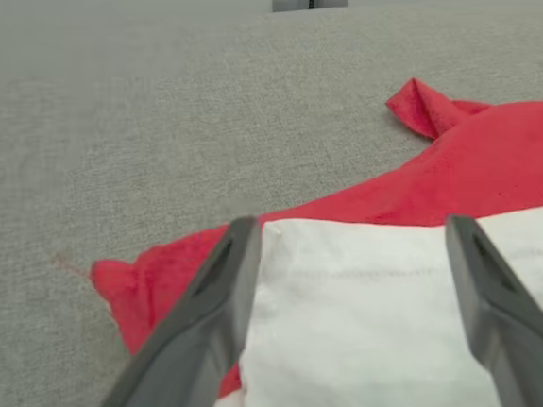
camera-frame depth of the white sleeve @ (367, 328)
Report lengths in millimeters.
137 mm
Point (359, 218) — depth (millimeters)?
179 mm
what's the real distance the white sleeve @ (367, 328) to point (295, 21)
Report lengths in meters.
0.277 m
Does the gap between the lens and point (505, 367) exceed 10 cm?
no
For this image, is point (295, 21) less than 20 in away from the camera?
yes
